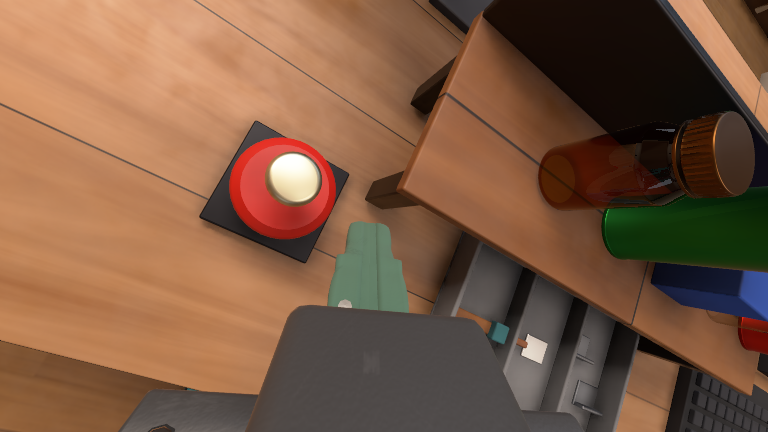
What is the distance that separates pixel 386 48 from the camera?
0.317 meters

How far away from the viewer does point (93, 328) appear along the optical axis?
222 millimetres

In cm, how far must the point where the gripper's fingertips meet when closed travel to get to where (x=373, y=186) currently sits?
13.4

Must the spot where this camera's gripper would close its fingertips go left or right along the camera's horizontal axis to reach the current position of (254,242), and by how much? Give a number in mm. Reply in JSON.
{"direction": "left", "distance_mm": 102}

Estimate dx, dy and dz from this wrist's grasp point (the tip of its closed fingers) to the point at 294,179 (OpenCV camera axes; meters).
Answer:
(-0.042, -0.032, 0.007)

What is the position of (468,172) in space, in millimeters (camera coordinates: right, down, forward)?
(59, -30, 216)

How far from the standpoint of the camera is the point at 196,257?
24.8 centimetres

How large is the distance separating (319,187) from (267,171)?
0.030 m

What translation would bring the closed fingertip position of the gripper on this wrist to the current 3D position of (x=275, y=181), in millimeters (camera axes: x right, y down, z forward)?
(-51, -30, 3)

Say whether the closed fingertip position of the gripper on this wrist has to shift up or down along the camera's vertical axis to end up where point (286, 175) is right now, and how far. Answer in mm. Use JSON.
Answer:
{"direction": "up", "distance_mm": 34}

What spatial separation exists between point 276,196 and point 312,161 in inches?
1.13

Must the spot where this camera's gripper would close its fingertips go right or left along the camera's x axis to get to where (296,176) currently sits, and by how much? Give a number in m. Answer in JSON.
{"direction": "left", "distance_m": 0.041}

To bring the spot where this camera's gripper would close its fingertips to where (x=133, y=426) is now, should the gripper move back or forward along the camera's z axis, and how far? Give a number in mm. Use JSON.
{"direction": "back", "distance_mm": 119}

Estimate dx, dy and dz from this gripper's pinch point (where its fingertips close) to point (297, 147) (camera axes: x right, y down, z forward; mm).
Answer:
(-53, -60, 53)

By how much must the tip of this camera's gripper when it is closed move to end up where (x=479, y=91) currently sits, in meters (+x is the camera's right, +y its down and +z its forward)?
(0.077, -0.100, 0.053)

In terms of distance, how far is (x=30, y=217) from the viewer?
210 mm

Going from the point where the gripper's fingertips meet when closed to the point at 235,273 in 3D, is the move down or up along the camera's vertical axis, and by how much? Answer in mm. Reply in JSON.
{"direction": "down", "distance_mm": 37}

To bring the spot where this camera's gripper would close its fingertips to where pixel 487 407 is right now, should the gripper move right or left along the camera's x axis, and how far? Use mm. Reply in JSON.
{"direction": "right", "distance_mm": 21}

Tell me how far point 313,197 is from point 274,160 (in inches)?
1.15

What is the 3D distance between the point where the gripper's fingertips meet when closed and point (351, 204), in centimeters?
13.4
